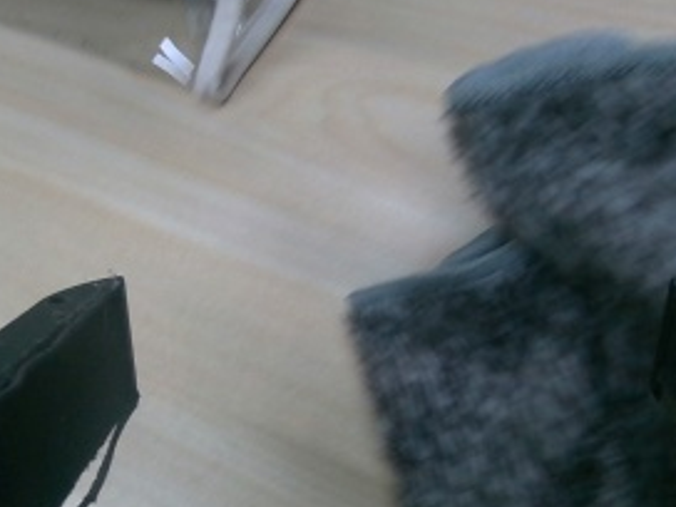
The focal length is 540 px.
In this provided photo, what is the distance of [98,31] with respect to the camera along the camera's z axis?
0.214 metres

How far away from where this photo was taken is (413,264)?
0.502ft

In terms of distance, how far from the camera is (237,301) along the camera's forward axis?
0.153 metres

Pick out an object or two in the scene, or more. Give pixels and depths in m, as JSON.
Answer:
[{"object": "grey fuzzy cloth", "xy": [617, 334], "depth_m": 0.113}]

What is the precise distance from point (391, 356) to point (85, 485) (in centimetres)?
8.2

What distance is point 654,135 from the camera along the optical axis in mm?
106

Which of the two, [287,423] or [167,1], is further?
[167,1]

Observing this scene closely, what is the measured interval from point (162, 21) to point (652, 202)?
0.189m

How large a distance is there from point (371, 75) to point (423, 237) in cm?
6.7

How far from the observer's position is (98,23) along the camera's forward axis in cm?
21.6

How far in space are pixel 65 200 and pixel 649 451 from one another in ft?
0.579

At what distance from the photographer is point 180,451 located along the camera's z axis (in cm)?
13.5

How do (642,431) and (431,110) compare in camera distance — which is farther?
(431,110)

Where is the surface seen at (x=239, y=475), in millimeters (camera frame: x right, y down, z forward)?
(-24, 54, 131)

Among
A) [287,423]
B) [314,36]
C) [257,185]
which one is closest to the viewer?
[287,423]

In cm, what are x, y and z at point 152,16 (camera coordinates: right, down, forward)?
(-7.3, -9.4, 21.5)

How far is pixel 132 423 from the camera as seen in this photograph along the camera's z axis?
0.139m

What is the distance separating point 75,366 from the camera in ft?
0.232
